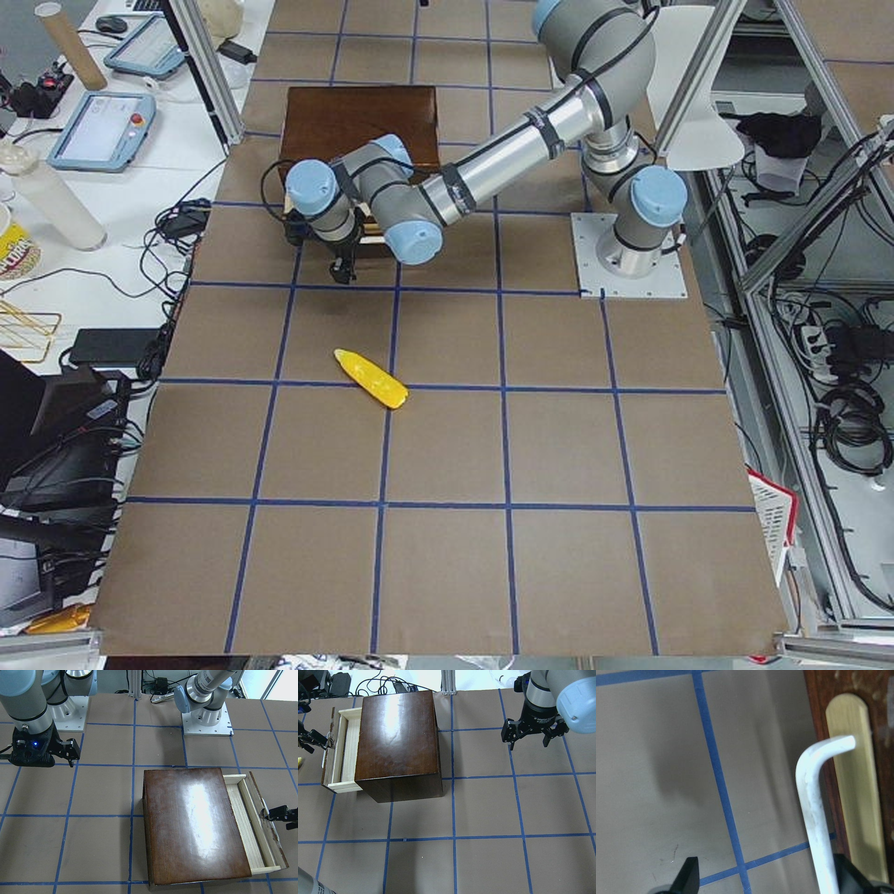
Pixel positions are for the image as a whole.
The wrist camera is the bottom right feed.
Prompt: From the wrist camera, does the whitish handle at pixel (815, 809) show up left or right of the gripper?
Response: Right, that's it.

